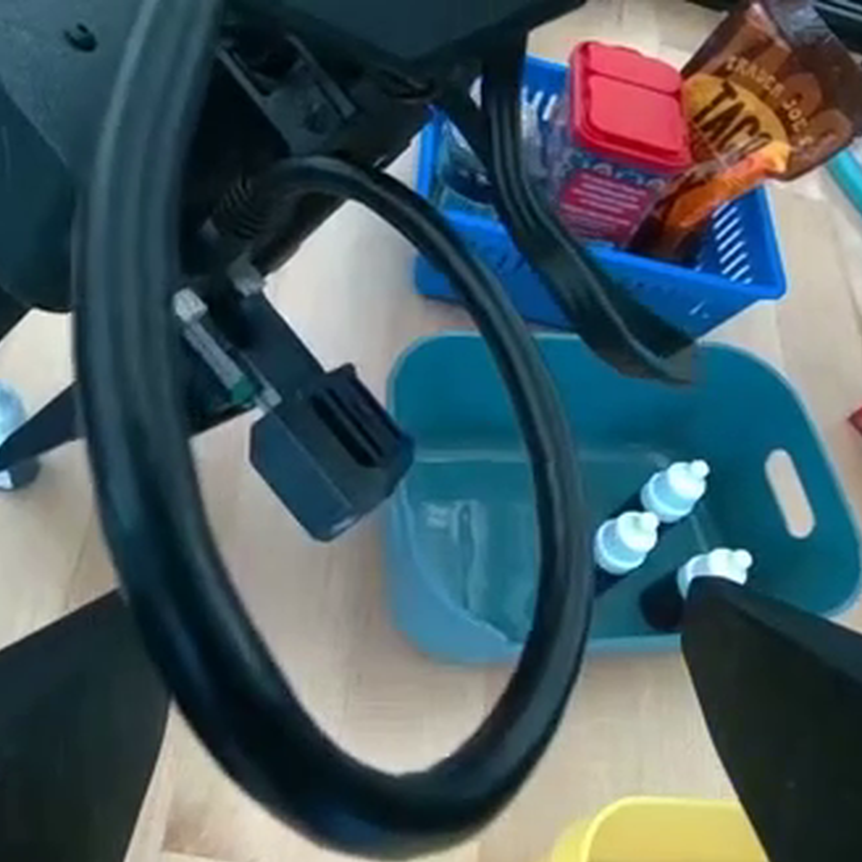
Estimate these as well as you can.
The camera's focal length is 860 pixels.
To retreat from the blue basket at column 708, row 293, should a gripper at the image's centre head left or right in the picture? -> Left
Suppose the right side of the image were blacked out. Would the part of the teal bin at column 729, row 419 be hidden? -> Yes
